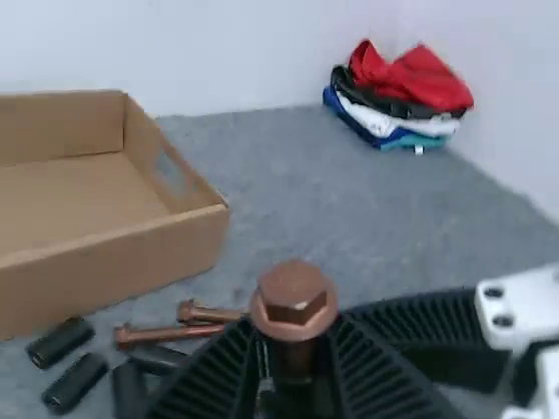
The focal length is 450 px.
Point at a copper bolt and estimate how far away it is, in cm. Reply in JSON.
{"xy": [192, 315], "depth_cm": 32.6}
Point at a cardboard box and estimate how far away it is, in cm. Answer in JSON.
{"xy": [107, 216], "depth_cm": 38.8}
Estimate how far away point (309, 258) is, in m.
0.427
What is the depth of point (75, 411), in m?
0.266
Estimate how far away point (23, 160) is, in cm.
40.1
